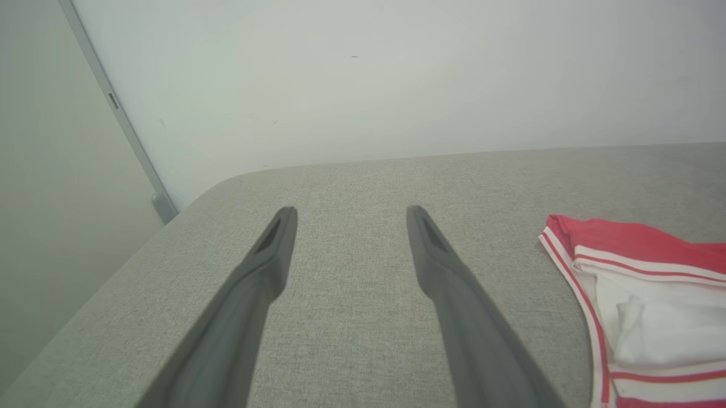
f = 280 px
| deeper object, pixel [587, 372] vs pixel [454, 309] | pixel [587, 372] |
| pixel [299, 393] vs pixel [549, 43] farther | pixel [549, 43] |
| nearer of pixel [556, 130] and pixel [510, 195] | pixel [510, 195] |
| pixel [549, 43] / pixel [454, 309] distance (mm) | 643 |
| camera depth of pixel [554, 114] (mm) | 579 |
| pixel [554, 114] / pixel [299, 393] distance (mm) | 672 |
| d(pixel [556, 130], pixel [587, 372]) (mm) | 566 |
